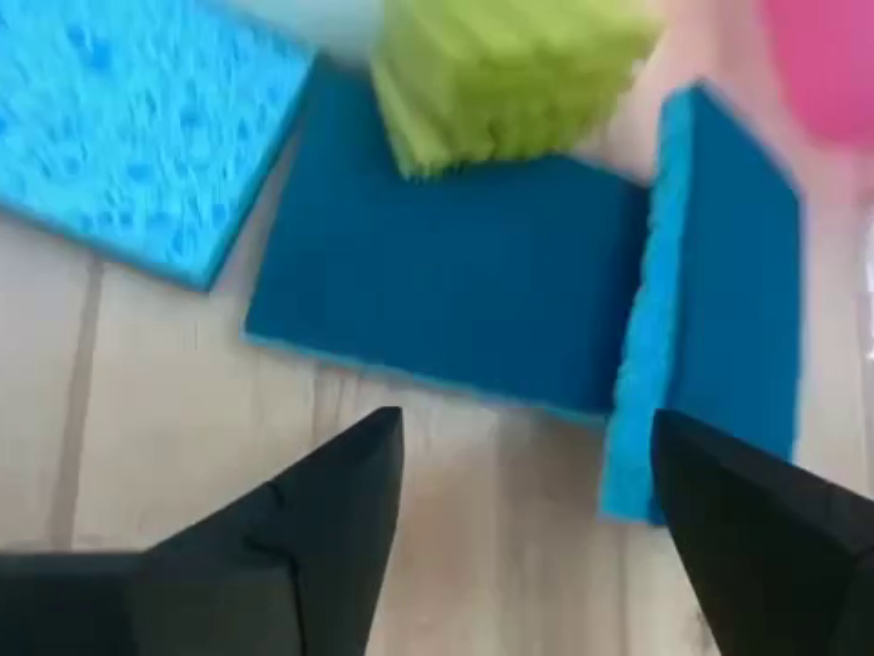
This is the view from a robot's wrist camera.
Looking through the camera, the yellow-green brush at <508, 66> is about 12.6 cm away.
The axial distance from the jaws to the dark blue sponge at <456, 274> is 4.4 cm.
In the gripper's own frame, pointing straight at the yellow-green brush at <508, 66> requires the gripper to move up.
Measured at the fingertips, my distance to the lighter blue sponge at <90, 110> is 11.1 cm.
